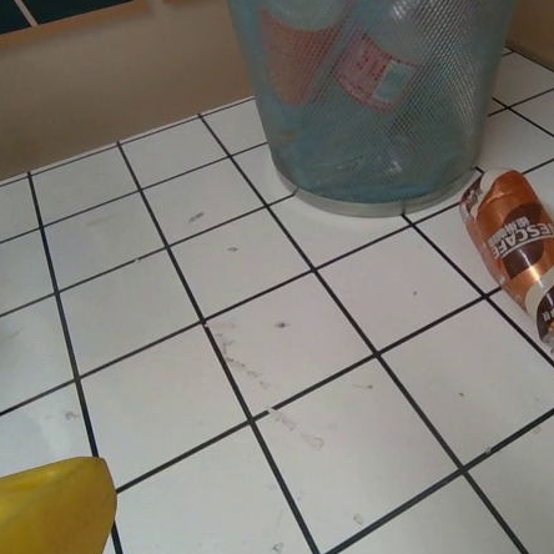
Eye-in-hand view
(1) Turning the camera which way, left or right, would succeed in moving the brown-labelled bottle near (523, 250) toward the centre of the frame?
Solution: right
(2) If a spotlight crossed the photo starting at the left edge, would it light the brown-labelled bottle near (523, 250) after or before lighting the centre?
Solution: after
